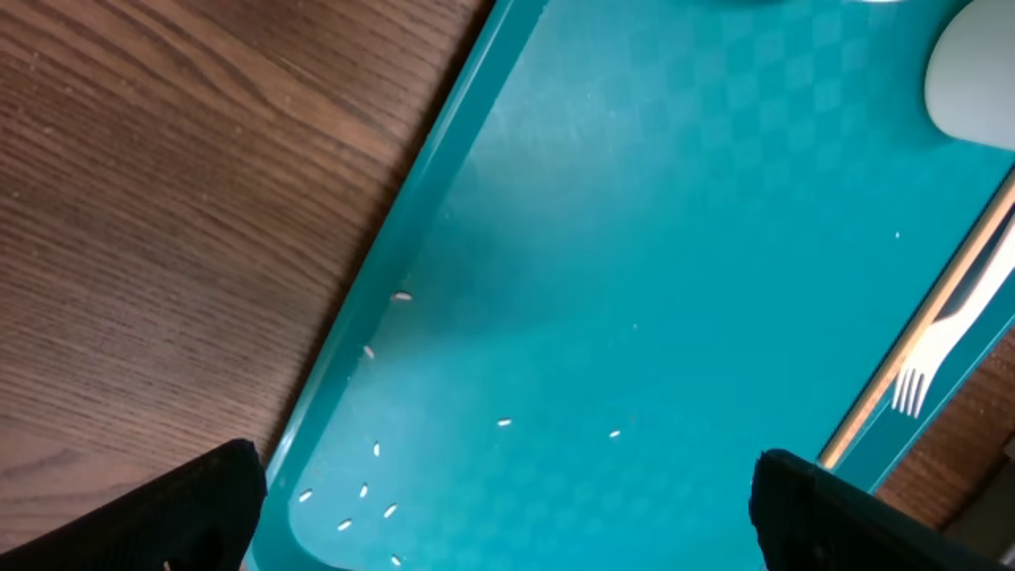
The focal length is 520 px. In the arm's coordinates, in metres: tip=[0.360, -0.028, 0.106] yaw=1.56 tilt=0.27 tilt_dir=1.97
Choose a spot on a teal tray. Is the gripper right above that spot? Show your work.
Teal tray: pixel (692, 200)
Going straight down, the gripper lands at: (434, 277)
Error right in the picture ≈ 0.106 m
Error up in the picture ≈ 0.026 m
Picture right, in the arm's axes = (cos(yaw), sin(yaw)) = (cos(1.56), sin(1.56)) = (0.011, 1.000)
Picture up, in the arm's axes = (-sin(yaw), cos(yaw)) = (-1.000, 0.011)
Move = error right * picture right + error up * picture up = 0.106 * (0.011, 1.000) + 0.026 * (-1.000, 0.011) = (-0.025, 0.106) m
New position = tip + move = (0.360, -0.028) + (-0.025, 0.106) = (0.335, 0.078) m
Length of the move = sqrt((-0.025)^2 + 0.106^2) = 0.109 m
Lined up (within 0.02 m)? 0.109 >= 0.02, so no
